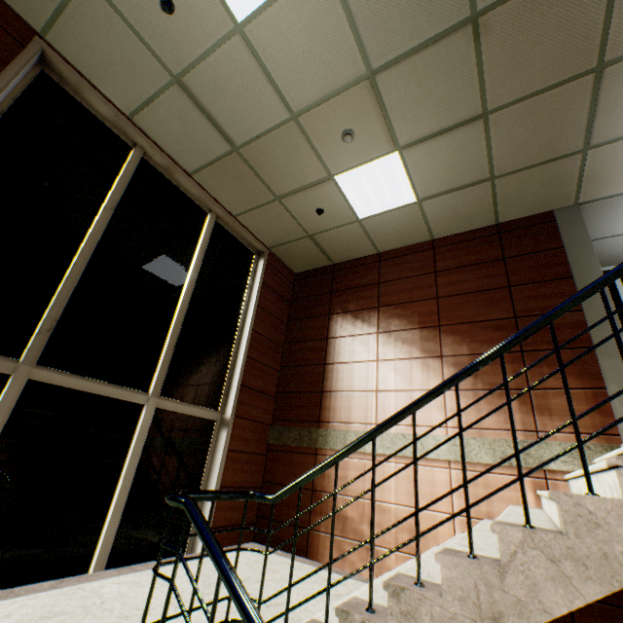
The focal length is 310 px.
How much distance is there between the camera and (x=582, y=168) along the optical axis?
4.08m

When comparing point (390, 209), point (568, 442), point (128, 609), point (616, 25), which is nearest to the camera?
point (128, 609)

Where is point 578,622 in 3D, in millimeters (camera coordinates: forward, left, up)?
(2949, -2530, -2945)

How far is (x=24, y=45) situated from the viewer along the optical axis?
3.25m

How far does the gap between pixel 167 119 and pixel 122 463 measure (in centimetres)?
434

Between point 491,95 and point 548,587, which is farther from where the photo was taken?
point 491,95

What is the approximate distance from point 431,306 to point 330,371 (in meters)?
2.04

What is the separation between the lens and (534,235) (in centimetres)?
471

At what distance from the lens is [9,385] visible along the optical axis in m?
2.87

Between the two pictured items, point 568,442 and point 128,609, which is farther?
point 568,442

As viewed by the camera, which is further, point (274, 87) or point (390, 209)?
point (390, 209)

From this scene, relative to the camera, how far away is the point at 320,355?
5785mm

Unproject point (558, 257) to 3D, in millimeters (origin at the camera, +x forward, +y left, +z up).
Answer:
(4402, -3487, 764)

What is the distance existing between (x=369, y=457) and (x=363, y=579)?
1.40 meters

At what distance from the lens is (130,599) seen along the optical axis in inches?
105

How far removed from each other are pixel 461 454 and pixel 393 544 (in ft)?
9.99

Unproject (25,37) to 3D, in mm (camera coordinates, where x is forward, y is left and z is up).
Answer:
(3271, 3001, 2878)

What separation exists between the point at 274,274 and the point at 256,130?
112 inches

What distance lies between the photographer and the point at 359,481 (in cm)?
449

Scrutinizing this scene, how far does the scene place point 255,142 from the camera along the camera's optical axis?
4250mm

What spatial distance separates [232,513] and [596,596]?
4.52m

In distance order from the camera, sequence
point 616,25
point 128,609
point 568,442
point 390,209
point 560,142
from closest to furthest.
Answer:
point 128,609, point 616,25, point 568,442, point 560,142, point 390,209

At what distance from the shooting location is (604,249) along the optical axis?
534 centimetres
